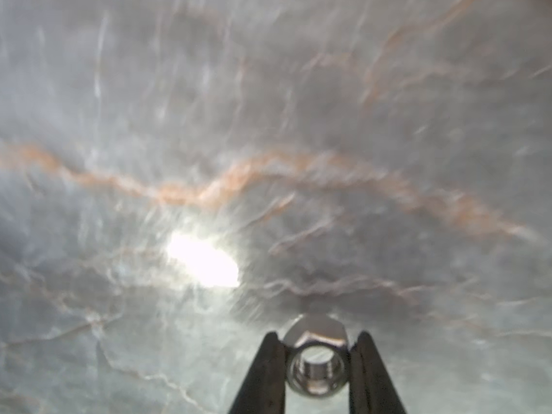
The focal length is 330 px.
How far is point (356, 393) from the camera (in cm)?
7.5
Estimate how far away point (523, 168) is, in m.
0.098
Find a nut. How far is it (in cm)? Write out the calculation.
Position in the image: (315, 339)
Edges: (287, 356), (348, 356)
Size in pixels = 348 - 287 = 61 px
Real size ~ 1.7 cm
Depth = focal length * real size / size in pixels = 330 * 1.7 / 61 = 9.2 cm
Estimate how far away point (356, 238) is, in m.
0.101
